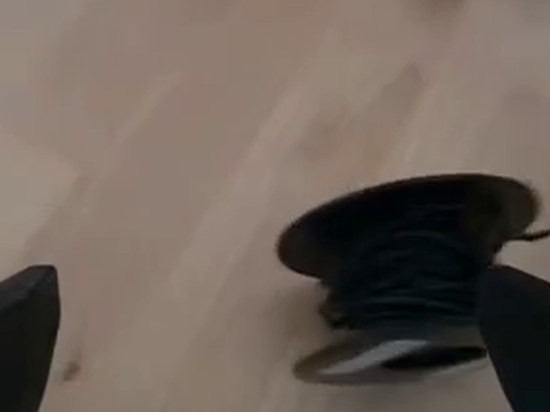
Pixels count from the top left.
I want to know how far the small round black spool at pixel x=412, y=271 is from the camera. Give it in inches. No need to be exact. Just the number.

6

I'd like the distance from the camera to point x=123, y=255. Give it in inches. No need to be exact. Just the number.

8

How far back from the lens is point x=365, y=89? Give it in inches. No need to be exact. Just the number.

9

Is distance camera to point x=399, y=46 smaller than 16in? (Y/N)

Y

